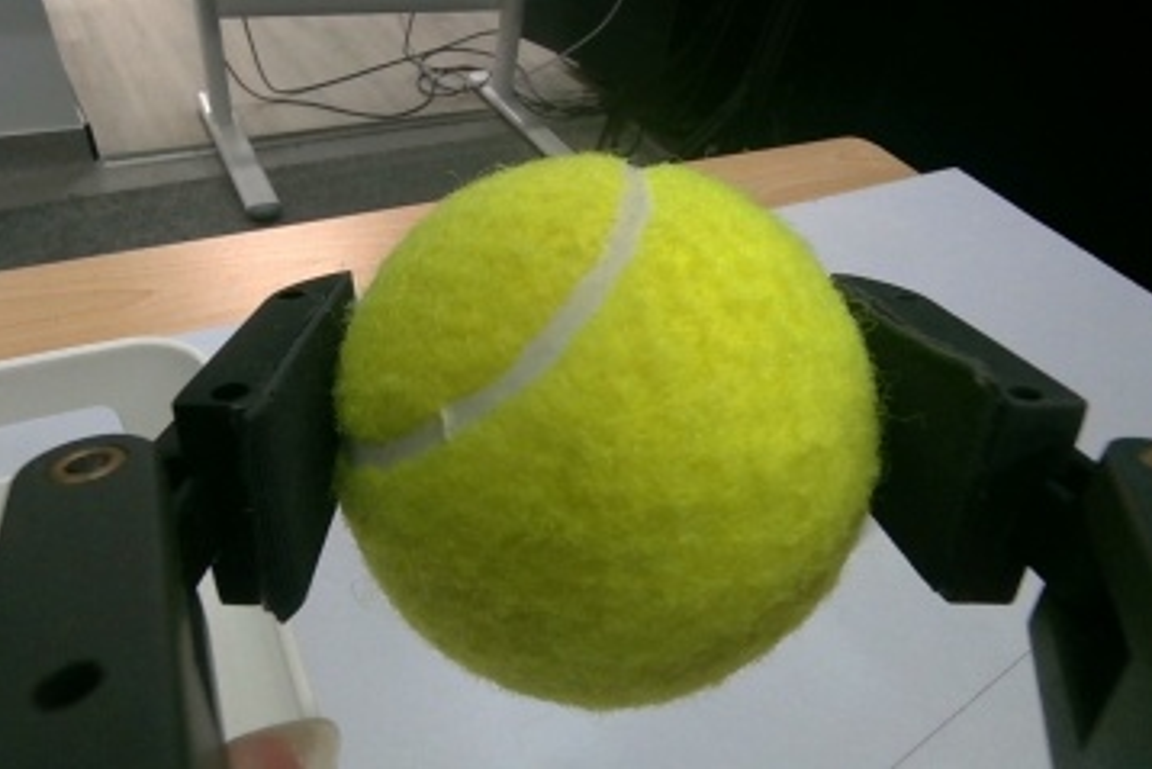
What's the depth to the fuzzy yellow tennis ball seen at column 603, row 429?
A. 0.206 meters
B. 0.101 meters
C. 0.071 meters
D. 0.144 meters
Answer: C
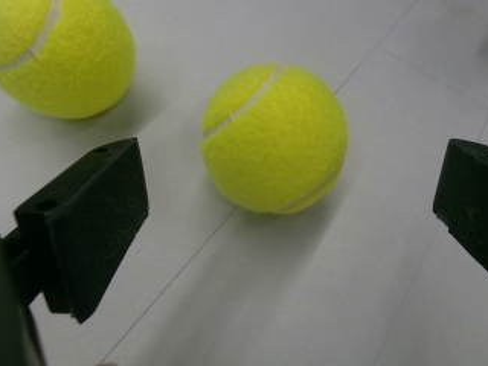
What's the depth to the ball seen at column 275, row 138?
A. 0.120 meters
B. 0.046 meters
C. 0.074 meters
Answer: A
